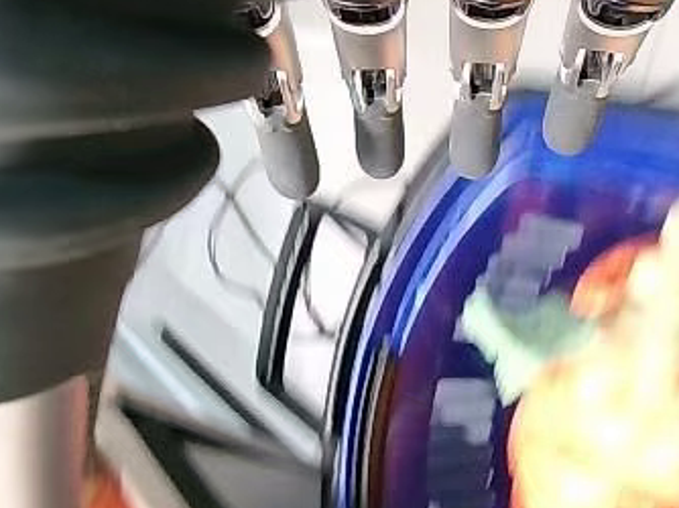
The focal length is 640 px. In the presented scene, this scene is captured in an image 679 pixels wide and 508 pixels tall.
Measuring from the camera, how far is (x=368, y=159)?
0.581ft

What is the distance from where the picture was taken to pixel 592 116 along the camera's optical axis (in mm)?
161

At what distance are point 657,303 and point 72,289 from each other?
0.273m

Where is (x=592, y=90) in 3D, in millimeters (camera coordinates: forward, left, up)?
(152, -60, 39)

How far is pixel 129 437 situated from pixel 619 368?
1.094ft

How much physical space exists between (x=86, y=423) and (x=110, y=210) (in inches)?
1.01

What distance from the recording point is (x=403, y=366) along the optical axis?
0.366 m

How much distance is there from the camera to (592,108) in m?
0.157

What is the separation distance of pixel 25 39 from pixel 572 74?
0.131m

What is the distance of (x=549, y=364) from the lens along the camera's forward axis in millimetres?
322

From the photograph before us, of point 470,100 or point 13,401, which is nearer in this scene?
point 13,401

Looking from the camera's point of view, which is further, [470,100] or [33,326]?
[470,100]

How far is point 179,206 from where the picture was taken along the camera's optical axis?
6.5 centimetres

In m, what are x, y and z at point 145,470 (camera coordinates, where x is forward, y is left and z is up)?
(0.423, 0.126, -0.140)

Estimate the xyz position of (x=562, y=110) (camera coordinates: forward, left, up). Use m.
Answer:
(0.163, -0.057, 0.037)

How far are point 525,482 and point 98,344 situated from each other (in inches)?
12.03

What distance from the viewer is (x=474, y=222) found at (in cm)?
33.0

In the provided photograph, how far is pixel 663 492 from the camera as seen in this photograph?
0.279m

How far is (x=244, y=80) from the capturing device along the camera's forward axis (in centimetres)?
6.6

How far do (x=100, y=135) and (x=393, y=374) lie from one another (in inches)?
12.72
